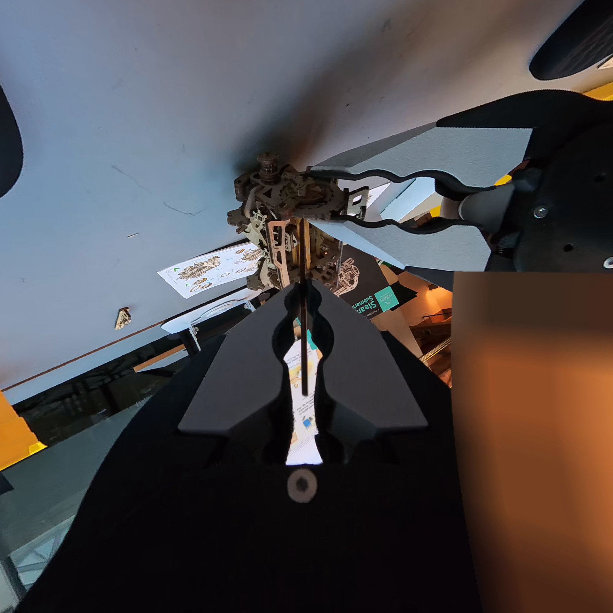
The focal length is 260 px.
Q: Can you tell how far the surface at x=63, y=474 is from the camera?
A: 343.8 cm.
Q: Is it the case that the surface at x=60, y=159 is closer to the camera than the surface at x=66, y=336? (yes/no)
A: Yes.
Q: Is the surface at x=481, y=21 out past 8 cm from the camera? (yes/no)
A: Yes.
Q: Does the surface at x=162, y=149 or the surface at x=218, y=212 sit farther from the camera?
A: The surface at x=218, y=212.
